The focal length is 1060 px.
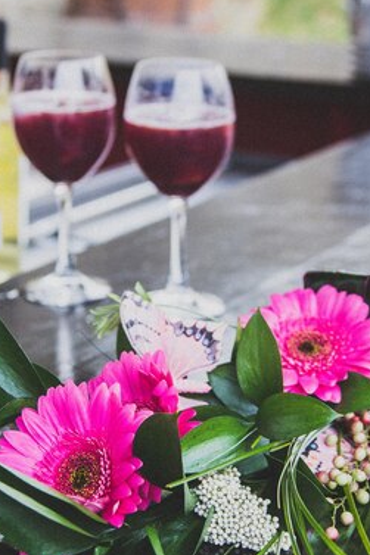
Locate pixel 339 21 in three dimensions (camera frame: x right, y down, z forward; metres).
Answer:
(1.16, -1.93, 8.03)

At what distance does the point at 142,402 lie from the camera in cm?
52

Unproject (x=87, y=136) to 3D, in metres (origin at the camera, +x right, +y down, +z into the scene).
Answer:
(-0.09, -0.12, 0.93)

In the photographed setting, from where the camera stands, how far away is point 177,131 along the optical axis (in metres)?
0.89

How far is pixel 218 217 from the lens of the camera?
123 cm

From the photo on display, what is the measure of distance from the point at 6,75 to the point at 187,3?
4.81 metres

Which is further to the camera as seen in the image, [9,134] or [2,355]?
[9,134]

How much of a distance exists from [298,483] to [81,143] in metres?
0.49

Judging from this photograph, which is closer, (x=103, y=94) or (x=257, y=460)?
(x=257, y=460)

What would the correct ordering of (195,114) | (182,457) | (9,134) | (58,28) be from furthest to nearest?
1. (58,28)
2. (9,134)
3. (195,114)
4. (182,457)

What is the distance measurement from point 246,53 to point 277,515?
2.14m

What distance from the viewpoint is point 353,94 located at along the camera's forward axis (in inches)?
82.8

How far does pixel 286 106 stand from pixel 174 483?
1.82 m

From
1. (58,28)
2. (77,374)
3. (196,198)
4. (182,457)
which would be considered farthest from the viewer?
(58,28)

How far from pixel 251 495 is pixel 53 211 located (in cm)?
94

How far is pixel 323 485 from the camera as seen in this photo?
0.52m

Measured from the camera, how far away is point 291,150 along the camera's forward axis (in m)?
2.32

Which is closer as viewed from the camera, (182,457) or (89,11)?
(182,457)

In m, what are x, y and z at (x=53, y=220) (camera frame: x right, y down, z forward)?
(-0.17, -0.07, 1.38)

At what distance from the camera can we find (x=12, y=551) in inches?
20.5

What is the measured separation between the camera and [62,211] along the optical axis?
0.95 metres

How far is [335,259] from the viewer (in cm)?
104

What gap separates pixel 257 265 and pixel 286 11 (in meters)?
7.02
